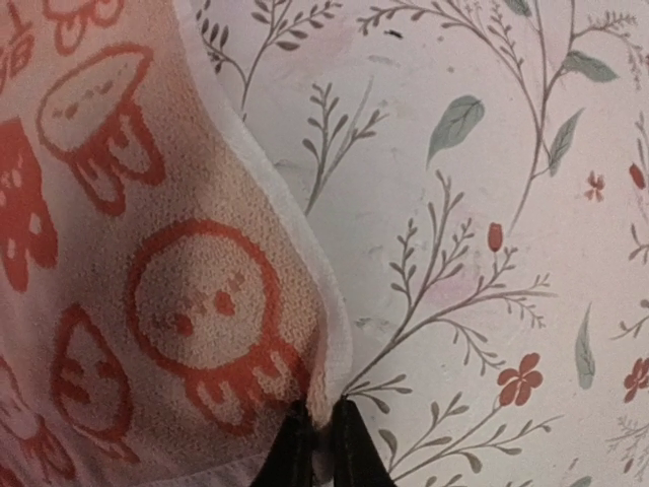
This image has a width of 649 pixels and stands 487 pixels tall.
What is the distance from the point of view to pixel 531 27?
0.09m

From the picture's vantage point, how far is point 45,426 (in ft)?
0.30

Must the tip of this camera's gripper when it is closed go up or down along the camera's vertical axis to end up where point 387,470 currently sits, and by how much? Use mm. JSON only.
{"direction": "down", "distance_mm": 24}

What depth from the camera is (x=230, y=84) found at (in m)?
0.10

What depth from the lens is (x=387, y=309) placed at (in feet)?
0.31

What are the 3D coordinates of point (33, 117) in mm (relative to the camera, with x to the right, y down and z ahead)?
(-106, -45, 92)

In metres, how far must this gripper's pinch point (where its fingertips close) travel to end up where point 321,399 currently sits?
0.008

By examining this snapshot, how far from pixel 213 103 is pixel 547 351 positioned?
0.13 meters

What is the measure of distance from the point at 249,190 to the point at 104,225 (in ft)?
0.16

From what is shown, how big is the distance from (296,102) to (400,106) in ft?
0.10

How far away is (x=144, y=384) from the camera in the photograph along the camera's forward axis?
9.2 cm

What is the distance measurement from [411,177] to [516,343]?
0.201ft

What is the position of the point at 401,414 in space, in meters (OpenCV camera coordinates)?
(0.024, 0.053, 0.094)

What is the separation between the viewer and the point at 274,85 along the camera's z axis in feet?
0.31

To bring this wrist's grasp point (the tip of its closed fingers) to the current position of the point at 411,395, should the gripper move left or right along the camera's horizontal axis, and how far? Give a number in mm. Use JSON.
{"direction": "right", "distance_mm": 27}

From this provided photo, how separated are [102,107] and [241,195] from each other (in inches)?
2.30

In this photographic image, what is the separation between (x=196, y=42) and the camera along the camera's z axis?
94mm

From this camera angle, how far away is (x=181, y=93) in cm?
9.1

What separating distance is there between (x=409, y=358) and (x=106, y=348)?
0.09 metres

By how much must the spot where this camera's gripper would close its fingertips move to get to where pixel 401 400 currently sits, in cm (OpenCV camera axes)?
(2.4, -0.3, 0.0)

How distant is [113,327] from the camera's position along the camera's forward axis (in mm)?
92

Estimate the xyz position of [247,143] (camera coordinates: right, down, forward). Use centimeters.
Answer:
(-2.1, -2.7, 9.3)
